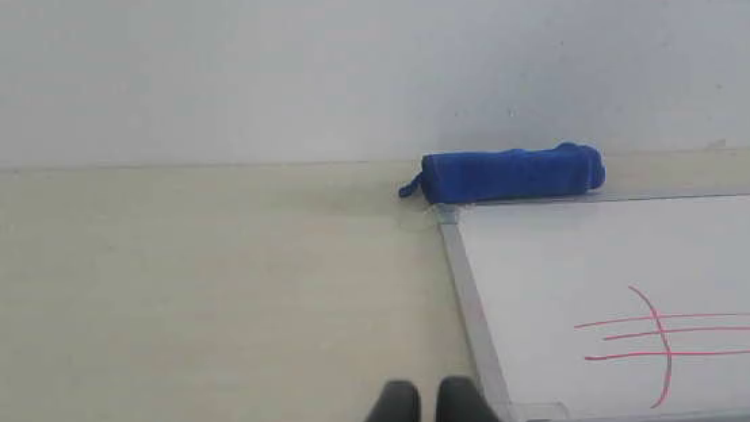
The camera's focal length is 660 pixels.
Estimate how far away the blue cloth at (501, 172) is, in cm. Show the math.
Actual span ≈ 3.8 cm
Endpoints: (500, 153), (503, 198)
Apparent span = √((503 − 500)² + (198 − 153)²) = 45 px
Depth = focal length × actual span ÷ apparent span = 660 × 3.8 ÷ 45 = 55.7 cm
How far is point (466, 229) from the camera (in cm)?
55.0
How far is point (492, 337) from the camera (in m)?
0.430
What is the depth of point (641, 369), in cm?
40.4
